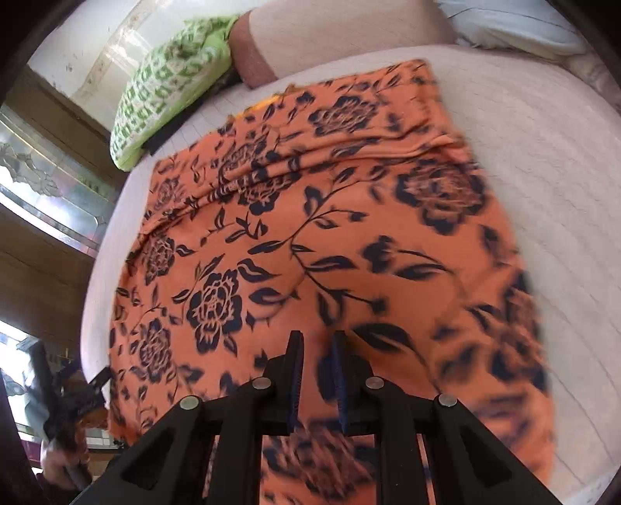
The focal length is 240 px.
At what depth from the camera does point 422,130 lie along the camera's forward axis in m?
0.157

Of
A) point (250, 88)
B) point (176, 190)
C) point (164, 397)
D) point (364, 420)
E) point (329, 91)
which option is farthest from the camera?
point (250, 88)

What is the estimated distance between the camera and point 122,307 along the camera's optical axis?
26.0 cm

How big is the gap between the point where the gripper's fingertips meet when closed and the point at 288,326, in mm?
24

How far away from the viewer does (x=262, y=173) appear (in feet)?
0.718

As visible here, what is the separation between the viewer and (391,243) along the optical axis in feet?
0.480

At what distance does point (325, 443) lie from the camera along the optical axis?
111mm

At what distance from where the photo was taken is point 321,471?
0.105 m

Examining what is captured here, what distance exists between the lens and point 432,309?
0.118m

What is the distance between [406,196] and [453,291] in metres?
0.077

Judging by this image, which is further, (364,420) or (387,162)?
(387,162)

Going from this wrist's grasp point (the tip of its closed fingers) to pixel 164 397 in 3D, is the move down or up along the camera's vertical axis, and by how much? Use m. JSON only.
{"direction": "down", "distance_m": 0.086}

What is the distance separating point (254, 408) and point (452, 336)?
10.1 centimetres

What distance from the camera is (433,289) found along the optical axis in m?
0.123

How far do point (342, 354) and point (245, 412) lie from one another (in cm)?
4.8

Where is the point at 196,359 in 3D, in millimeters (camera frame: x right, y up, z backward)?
(-98, -74, -173)

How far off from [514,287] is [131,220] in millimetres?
626

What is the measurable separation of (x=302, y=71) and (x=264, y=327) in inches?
19.77

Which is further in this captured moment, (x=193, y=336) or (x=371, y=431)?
(x=193, y=336)

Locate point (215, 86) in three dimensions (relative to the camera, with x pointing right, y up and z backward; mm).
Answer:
(-258, 483, -443)

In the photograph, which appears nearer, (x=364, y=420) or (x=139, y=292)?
(x=364, y=420)

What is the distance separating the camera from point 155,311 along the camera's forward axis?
0.223 m

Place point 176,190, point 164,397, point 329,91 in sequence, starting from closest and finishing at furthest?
point 164,397, point 329,91, point 176,190

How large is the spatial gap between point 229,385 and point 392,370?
0.114 m

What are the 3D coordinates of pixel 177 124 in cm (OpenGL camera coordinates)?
(-36.7, 39.4, -47.2)

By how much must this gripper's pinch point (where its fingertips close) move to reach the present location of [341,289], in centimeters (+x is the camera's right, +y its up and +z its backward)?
(1.6, 2.5, -1.5)

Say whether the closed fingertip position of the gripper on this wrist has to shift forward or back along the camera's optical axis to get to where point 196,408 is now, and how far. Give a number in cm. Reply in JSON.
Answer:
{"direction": "back", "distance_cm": 6.7}
